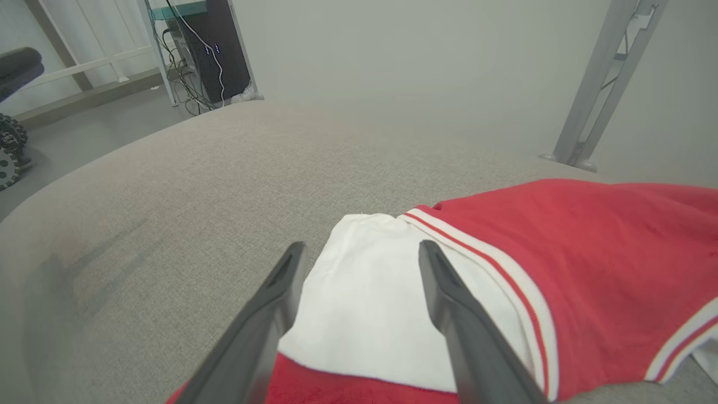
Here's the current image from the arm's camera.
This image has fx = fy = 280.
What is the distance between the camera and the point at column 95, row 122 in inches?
55 inches

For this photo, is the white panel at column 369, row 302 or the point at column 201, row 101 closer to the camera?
the white panel at column 369, row 302

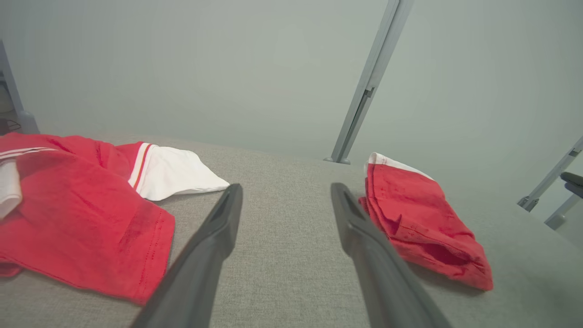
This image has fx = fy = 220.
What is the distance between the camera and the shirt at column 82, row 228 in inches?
7 inches

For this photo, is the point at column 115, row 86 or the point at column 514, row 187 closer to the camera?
the point at column 115, row 86

